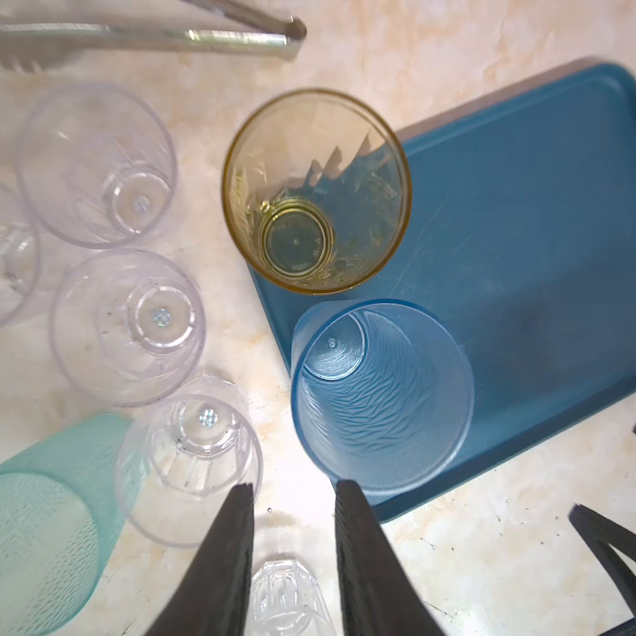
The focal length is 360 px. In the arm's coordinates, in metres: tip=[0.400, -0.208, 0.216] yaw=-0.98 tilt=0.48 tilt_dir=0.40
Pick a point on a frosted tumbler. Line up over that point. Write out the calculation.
Frosted tumbler: at (26, 533)
Going straight down, the gripper lands at: (262, 370)
Error right in the picture ≈ -0.120 m
Error up in the picture ≈ -0.055 m
Picture right, in the arm's axes = (cos(yaw), sin(yaw)) = (cos(-0.98), sin(-0.98)) = (0.557, -0.830)
Picture up, in the arm's axes = (-sin(yaw), cos(yaw)) = (0.830, 0.557)
Move = error right · picture right + error up · picture up = -0.120 · (0.557, -0.830) + (-0.055) · (0.830, 0.557) = (-0.112, 0.069) m
New position = tip + move = (0.400, -0.208) + (-0.112, 0.069) = (0.288, -0.139) m
Distance to move = √((-0.112)² + 0.069²) = 0.132 m
Lined up already (within 0.02 m)? 0.132 ≥ 0.02, so no
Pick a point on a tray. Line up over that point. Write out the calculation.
Tray: at (545, 257)
Going straight down, the gripper lands at: (262, 370)
Error right in the picture ≈ 0.250 m
Error up in the picture ≈ 0.090 m
Picture right, in the arm's axes = (cos(yaw), sin(yaw)) = (cos(-0.98), sin(-0.98)) = (0.557, -0.830)
Picture up, in the arm's axes = (-sin(yaw), cos(yaw)) = (0.830, 0.557)
Move = error right · picture right + error up · picture up = 0.250 · (0.557, -0.830) + 0.090 · (0.830, 0.557) = (0.214, -0.157) m
New position = tip + move = (0.400, -0.208) + (0.214, -0.157) = (0.614, -0.365) m
Distance to move = √(0.214² + (-0.157)²) = 0.265 m
Lined up already (within 0.02 m)? 0.265 ≥ 0.02, so no
